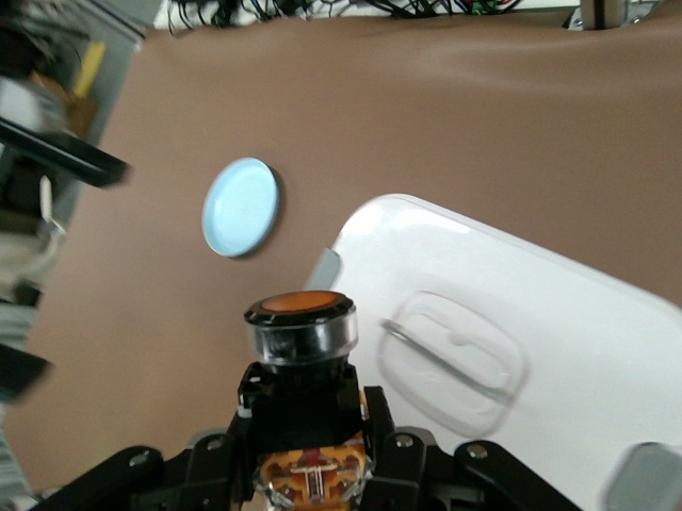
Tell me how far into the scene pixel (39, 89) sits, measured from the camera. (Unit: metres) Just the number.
0.247
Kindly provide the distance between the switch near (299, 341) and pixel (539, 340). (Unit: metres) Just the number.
0.259
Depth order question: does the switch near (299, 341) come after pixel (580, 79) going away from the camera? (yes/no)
No.
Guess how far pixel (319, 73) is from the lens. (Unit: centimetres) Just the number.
72.7
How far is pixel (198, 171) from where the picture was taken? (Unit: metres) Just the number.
0.862
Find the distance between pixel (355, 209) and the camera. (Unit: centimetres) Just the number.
62.0
